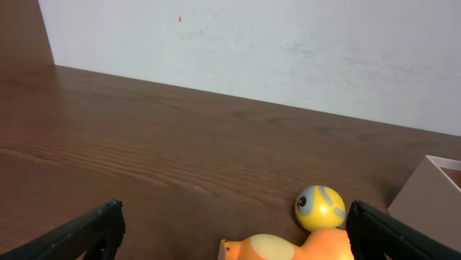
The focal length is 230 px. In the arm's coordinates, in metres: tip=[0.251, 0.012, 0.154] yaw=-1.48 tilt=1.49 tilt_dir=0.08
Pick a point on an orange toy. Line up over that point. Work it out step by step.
Orange toy: at (325, 246)
Going straight down, the gripper lands: below the image
Gap right in the image ≈ 0.104 m
Gap up in the image ≈ 0.064 m
Image right, in the arm's axes = (cos(yaw), sin(yaw)) = (cos(-1.48), sin(-1.48)) = (0.091, -0.996)
Image up, in the arm's axes = (-sin(yaw), cos(yaw)) = (0.996, 0.091)
Move = gap right · image right + gap up · image up = 0.104 · (0.091, -0.996) + 0.064 · (0.996, 0.091) = (0.073, -0.098) m
New position = tip + move = (0.251, 0.012) + (0.073, -0.098) = (0.324, -0.086) m
Length of the move = √(0.073² + (-0.098)²) = 0.122 m
Lined up before the move (within 0.02 m)? 0.122 ≥ 0.02, so no
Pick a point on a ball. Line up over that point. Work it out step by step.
Ball: at (319, 205)
Going straight down, the gripper lands: below the image
Gap right in the image ≈ 0.118 m
Gap up in the image ≈ 0.119 m
Image right, in the arm's axes = (cos(yaw), sin(yaw)) = (cos(-1.48), sin(-1.48)) = (0.091, -0.996)
Image up, in the arm's axes = (-sin(yaw), cos(yaw)) = (0.996, 0.091)
Move = gap right · image right + gap up · image up = 0.118 · (0.091, -0.996) + 0.119 · (0.996, 0.091) = (0.129, -0.107) m
New position = tip + move = (0.251, 0.012) + (0.129, -0.107) = (0.380, -0.095) m
Length of the move = √(0.129² + (-0.107)²) = 0.168 m
Lined up before the move (within 0.02 m)? 0.168 ≥ 0.02, so no
